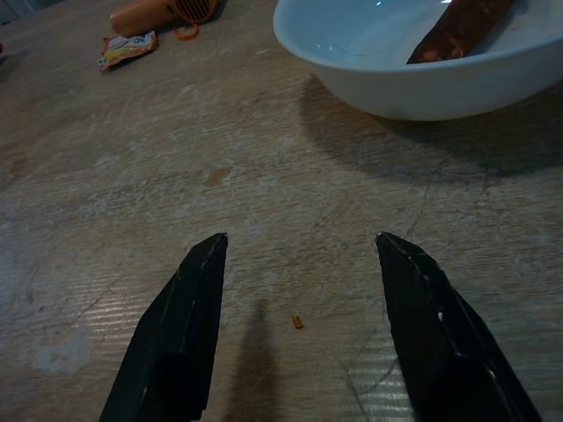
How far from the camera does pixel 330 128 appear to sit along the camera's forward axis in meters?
0.179

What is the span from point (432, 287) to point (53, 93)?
392mm

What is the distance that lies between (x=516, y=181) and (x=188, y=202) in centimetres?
14.2

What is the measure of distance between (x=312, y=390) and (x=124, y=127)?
0.719ft

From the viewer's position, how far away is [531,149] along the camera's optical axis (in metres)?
0.134

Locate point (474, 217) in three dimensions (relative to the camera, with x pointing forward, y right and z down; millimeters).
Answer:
(125, 66, 3)

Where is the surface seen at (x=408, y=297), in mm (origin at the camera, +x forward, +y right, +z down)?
(90, 31, 22)

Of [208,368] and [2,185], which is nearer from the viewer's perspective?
[208,368]

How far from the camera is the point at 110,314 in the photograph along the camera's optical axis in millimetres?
156

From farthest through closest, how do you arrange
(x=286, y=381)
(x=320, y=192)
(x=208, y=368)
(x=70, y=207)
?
(x=70, y=207), (x=320, y=192), (x=286, y=381), (x=208, y=368)

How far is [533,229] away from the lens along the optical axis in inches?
4.57

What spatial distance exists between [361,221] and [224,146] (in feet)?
0.312

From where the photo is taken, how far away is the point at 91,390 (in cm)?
13.6

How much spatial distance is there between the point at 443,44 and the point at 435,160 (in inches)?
2.04

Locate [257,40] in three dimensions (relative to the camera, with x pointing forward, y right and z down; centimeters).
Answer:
(26.6, -2.1, -12.6)

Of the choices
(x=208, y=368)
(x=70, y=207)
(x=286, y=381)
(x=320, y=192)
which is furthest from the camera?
(x=70, y=207)

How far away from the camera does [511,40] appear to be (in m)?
0.167

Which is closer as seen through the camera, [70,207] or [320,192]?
[320,192]

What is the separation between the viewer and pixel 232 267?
0.148 meters

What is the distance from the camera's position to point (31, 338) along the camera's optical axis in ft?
0.533

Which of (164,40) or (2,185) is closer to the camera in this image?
(2,185)

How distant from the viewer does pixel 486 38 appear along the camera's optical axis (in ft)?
0.566

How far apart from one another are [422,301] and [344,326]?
4.3cm
